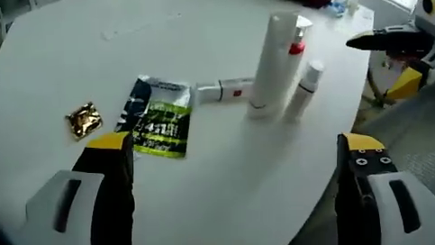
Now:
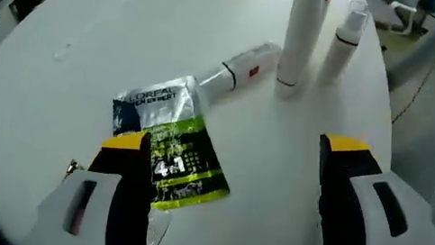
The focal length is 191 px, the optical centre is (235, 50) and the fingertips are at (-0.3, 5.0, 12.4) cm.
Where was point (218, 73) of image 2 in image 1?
[213, 86]
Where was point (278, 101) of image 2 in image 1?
[249, 120]
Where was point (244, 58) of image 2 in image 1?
[233, 82]
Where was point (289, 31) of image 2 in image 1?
[258, 69]
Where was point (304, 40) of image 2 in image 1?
[270, 79]
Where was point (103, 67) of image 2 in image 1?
[138, 56]
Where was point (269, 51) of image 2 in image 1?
[251, 83]
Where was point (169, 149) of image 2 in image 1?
[161, 117]
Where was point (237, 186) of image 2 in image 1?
[195, 158]
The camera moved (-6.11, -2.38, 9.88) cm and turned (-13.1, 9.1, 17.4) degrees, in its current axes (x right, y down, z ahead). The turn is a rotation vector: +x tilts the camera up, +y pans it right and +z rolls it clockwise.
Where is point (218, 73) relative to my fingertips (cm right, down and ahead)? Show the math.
In image 1: (213, 86)
Lens distortion: small
Without the rotation = (213, 86) rotated by (13.1, -9.1, -17.4) degrees = (188, 52)
Disparity in x = 188 − 218 = -30 px
Pixels from centre = 188 − 235 = -47 px
Depth = (focal length × move right − pixels from centre × move ahead) ÷ disparity = (191 × (-6.11) − (-47) × 9.88) ÷ (-30) = (-1167.01 − (-464.36)) ÷ (-30) = -702.65 ÷ (-30) = 23.4 cm
Right of the camera = (x − centre x) × depth ÷ focal length = (218 − 235) × 23.4 ÷ 191 = -2.1 cm
Down from the camera = (y − centre y) × depth ÷ focal length = (73 − 50) × 23.4 ÷ 191 = 2.8 cm
From the fingertips = (right, down, depth) − fingertips = (-2.1, 2.8, 23.4) − (-0.3, 5.0, 12.4) = (-1.8, -2.2, 11.0) cm
Would closing now pinch that exact spot? no
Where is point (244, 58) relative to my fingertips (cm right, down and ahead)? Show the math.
In image 1: (233, 82)
Lens distortion: small
Without the rotation = (233, 82) rotated by (13.1, -9.1, -17.4) degrees = (206, 42)
Disparity in x = 206 − 244 = -38 px
Pixels from centre = 206 − 235 = -29 px
Depth = (focal length × move right − pixels from centre × move ahead) ÷ disparity = (191 × (-6.11) − (-29) × 9.88) ÷ (-38) = (-1167.01 − (-286.52)) ÷ (-38) = -880.49 ÷ (-38) = 23.2 cm
Right of the camera = (x − centre x) × depth ÷ focal length = (244 − 235) × 23.2 ÷ 191 = 1.1 cm
Down from the camera = (y − centre y) × depth ÷ focal length = (58 − 50) × 23.2 ÷ 191 = 1.0 cm
From the fingertips = (right, down, depth) − fingertips = (1.1, 1.0, 23.2) − (-0.3, 5.0, 12.4) = (1.4, -4.0, 10.8) cm
Would closing now pinch that exact spot? no
